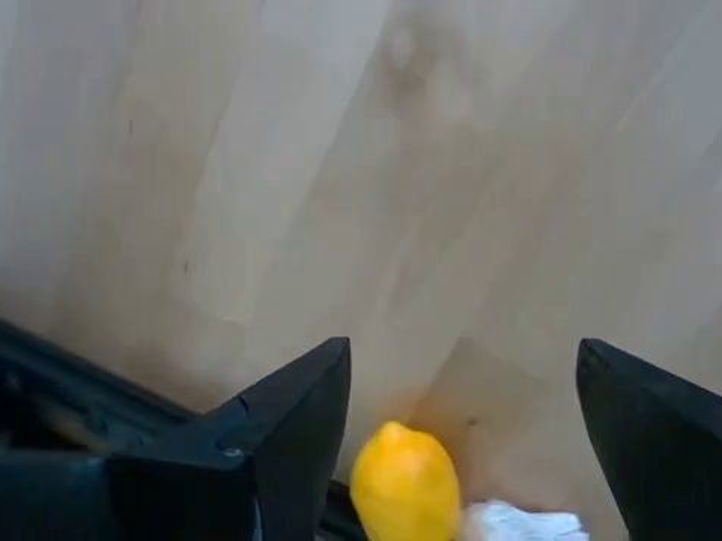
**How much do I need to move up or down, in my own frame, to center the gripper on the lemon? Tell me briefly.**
Nudge it 12.2 centimetres down.

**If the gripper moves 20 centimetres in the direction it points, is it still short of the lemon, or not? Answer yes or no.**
No

